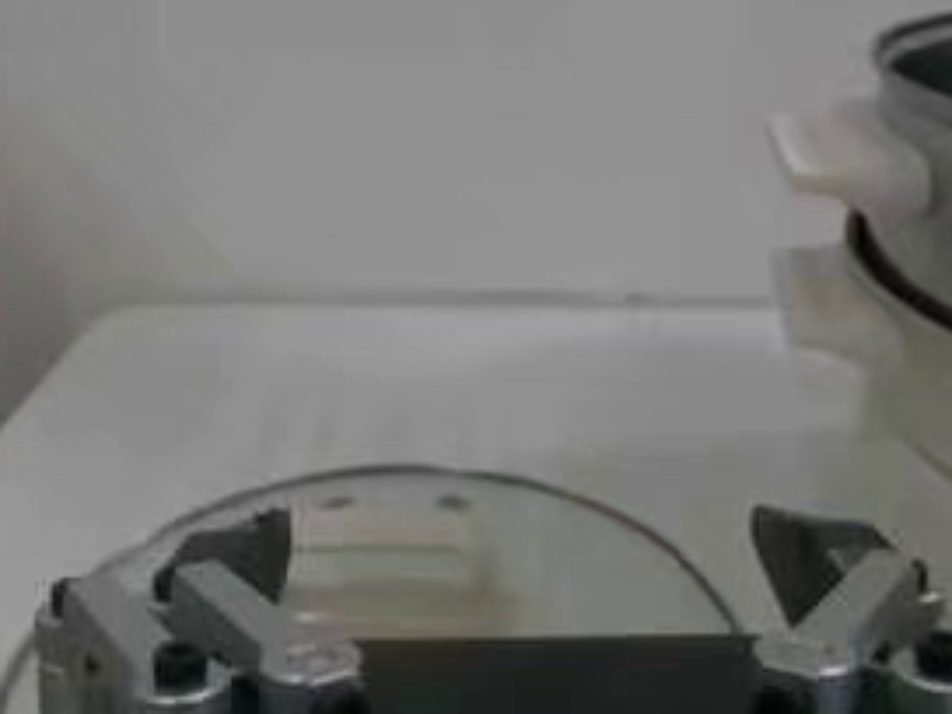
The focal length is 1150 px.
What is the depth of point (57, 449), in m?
0.607
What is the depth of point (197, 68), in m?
0.735
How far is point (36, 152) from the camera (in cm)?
76.2
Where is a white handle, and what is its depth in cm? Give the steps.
Location: (848, 162)
Edge pixels: (790, 178), (917, 151)
Size in the image = √((917 − 790)² + (178 − 151)²) = 130 px
Real size ≈ 4.2 cm
Distance from the camera = focal length × real size ÷ size in the image = 1150 × 4.2 ÷ 130 = 37.2 cm
